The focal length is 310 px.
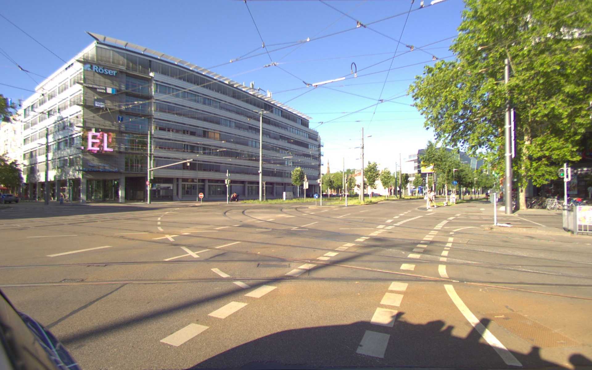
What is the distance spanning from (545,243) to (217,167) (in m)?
60.2

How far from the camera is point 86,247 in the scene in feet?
27.0

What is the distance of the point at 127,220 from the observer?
17055 millimetres

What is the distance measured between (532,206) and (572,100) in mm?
9016

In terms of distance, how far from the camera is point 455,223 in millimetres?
13466

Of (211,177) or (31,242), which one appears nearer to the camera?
(31,242)

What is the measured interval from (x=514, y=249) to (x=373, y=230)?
469 cm

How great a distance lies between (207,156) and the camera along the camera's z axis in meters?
61.7

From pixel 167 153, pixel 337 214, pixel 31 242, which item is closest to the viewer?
pixel 31 242

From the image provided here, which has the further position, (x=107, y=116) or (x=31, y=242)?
(x=107, y=116)

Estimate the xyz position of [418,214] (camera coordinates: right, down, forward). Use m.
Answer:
(8.27, 1.92, 20.00)

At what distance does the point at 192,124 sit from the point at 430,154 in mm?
42932

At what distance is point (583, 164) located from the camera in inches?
1610

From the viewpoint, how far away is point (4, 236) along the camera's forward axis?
11.1 meters

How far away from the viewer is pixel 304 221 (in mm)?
15246

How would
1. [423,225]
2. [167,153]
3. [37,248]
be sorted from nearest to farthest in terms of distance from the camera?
[37,248] < [423,225] < [167,153]

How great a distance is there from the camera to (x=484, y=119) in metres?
26.0

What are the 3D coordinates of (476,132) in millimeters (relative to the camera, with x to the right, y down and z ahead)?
(15849, -4255, 26310)

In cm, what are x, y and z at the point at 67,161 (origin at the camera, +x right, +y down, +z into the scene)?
(-3736, -373, 5146)

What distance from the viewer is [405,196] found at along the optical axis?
74695mm

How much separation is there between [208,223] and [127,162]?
143 feet

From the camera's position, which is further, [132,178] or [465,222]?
[132,178]

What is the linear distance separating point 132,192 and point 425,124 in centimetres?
5072
